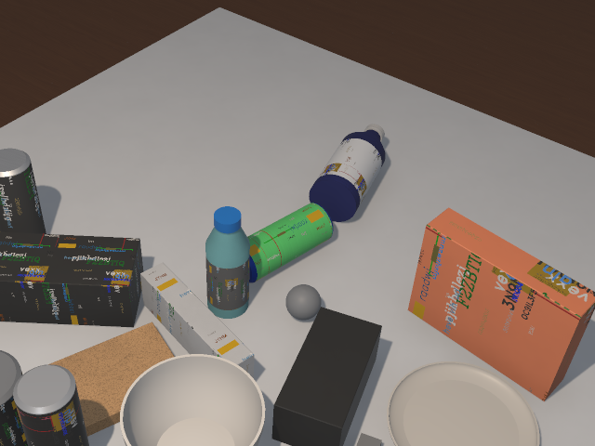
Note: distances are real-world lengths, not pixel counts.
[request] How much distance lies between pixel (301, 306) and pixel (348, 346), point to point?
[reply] 9.6 centimeters
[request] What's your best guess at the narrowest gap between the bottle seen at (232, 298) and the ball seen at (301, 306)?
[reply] 4.5 centimeters
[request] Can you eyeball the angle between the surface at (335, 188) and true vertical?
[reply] 1°
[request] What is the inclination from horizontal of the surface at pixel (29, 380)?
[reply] 0°
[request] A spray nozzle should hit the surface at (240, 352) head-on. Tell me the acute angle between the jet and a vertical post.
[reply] 0°
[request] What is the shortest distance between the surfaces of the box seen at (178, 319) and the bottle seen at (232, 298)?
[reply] 2.5 centimeters
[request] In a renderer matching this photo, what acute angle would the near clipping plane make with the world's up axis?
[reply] 42°
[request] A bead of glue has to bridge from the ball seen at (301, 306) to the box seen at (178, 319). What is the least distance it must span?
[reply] 8.9 centimeters
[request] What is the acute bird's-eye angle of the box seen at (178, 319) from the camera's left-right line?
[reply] 50°
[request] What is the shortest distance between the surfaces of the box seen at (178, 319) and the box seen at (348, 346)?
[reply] 4.4 centimeters
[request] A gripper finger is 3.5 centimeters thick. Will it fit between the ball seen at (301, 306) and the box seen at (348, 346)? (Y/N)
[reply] N
